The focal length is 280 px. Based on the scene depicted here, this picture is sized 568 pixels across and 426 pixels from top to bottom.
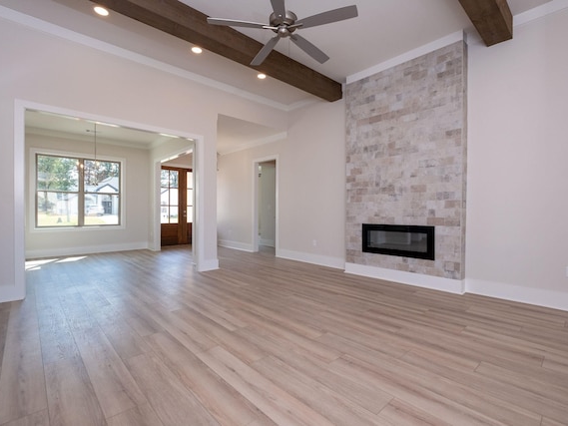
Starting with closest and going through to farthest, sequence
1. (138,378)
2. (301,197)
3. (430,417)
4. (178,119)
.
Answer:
(430,417) < (138,378) < (178,119) < (301,197)

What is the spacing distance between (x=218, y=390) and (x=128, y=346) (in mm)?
1012

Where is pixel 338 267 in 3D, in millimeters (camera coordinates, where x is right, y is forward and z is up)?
(1058, 5280, -1057)

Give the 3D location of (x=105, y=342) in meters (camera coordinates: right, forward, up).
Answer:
(-1.49, 2.33, -1.08)

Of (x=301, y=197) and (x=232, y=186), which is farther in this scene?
(x=232, y=186)

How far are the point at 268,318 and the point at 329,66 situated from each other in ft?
13.2

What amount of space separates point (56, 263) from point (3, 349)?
13.8ft

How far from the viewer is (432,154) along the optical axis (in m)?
3.88

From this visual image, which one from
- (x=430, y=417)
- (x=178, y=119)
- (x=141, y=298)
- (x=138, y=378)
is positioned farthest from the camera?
(x=178, y=119)

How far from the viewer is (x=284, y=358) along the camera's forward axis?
2088mm

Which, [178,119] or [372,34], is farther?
[178,119]

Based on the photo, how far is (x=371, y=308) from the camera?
123 inches

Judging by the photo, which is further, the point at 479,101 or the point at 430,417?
the point at 479,101

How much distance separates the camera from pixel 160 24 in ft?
10.4

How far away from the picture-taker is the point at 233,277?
4.53m

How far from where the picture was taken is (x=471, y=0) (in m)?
2.72

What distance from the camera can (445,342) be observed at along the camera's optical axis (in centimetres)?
231

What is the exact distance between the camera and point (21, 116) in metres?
3.38

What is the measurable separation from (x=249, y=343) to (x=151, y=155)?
7.20 m

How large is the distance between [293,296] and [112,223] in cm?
628

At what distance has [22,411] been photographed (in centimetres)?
154

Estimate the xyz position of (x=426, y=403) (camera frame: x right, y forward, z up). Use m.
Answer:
(0.83, 1.58, -1.11)

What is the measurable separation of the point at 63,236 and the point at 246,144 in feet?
16.4
